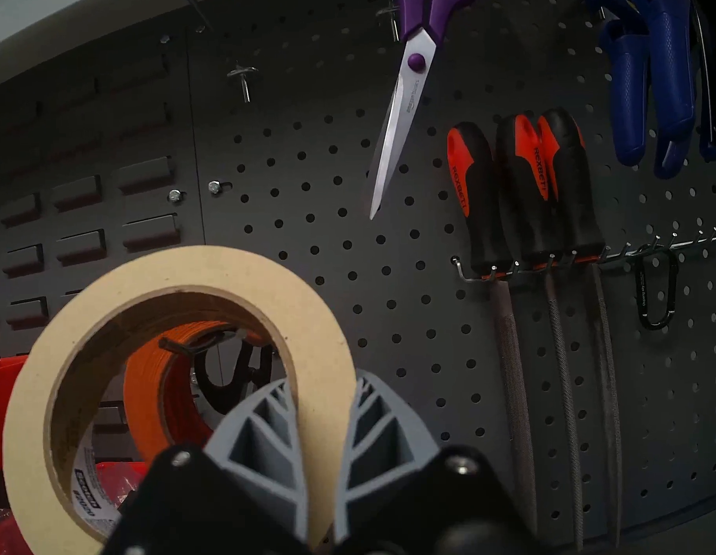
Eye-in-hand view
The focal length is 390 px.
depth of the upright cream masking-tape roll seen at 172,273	12 centimetres.
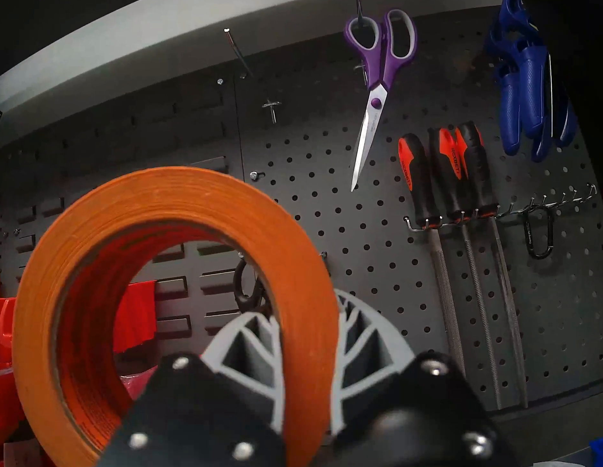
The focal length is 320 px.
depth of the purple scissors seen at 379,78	29 centimetres.
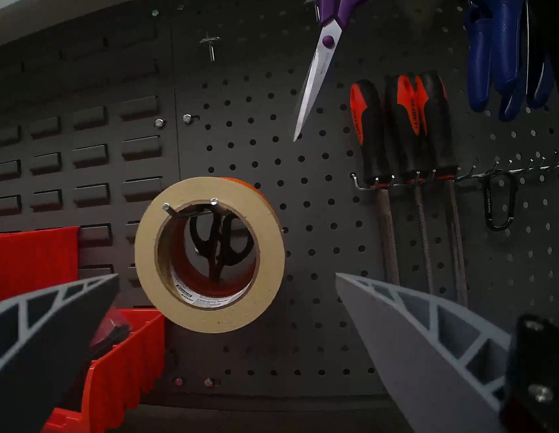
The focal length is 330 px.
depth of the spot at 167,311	24 centimetres.
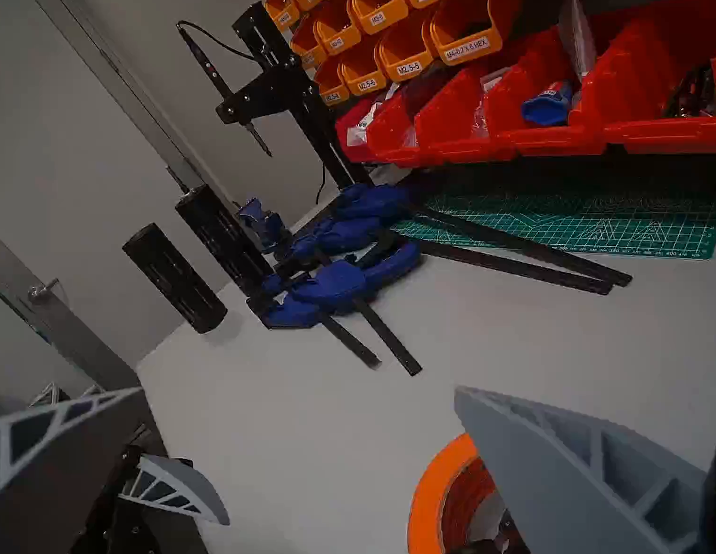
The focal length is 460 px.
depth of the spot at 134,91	205 centimetres.
